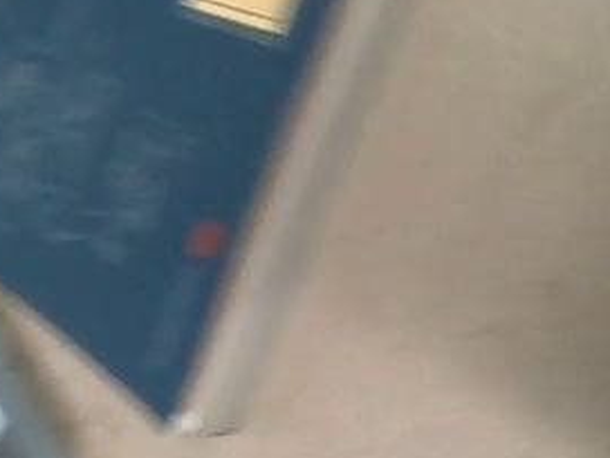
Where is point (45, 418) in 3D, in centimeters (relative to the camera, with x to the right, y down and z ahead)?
(-6.3, 4.7, 21.5)

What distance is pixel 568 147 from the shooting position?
0.145m

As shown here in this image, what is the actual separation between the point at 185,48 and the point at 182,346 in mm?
63

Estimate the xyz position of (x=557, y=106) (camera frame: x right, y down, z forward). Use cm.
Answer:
(4.2, -2.0, 14.7)

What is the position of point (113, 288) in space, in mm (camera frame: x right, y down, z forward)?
(-41, 13, 190)

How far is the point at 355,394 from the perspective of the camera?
6.36 inches

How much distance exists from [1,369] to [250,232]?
9.0cm

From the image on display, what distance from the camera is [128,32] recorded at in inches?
7.97

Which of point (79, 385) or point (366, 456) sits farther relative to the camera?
point (79, 385)

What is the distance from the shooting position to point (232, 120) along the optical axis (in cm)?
17.6

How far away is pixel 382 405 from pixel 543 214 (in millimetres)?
45

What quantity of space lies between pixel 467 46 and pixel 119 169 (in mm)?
81

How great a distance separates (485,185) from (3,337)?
0.139 m

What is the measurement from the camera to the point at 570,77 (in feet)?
0.481

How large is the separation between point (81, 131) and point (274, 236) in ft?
0.196

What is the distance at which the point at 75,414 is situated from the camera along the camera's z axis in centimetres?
20.9

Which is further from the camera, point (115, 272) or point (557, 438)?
point (115, 272)

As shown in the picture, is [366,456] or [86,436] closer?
[366,456]

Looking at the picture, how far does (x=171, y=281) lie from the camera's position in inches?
7.06

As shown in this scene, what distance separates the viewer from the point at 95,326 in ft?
0.630

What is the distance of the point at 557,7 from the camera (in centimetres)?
15.1
